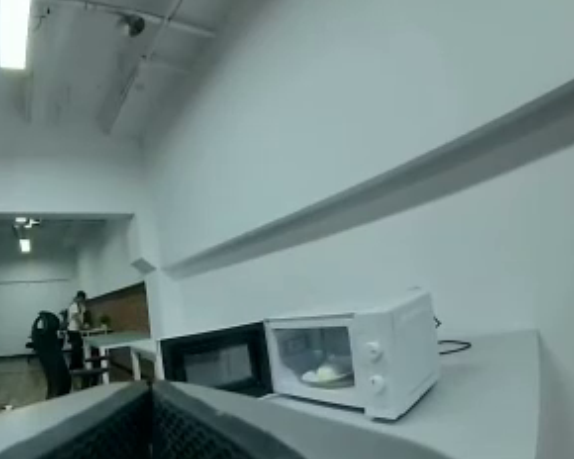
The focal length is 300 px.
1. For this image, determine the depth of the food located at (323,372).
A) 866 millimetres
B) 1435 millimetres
A) 866 millimetres
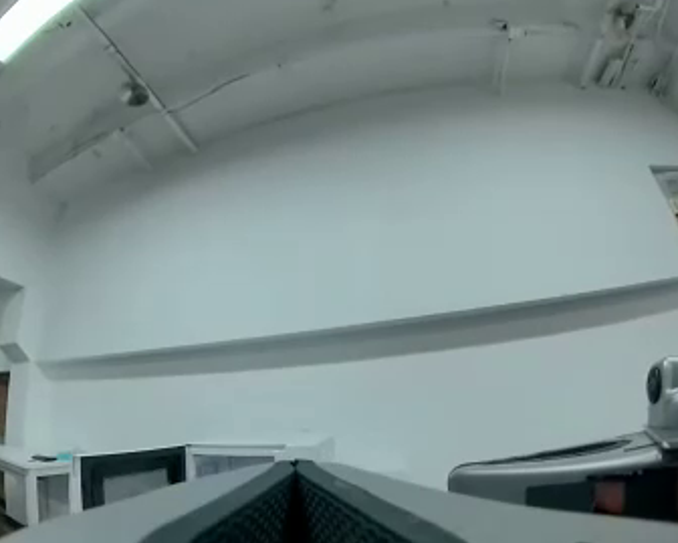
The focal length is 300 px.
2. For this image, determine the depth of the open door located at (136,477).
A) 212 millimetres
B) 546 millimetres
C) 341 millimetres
B) 546 millimetres
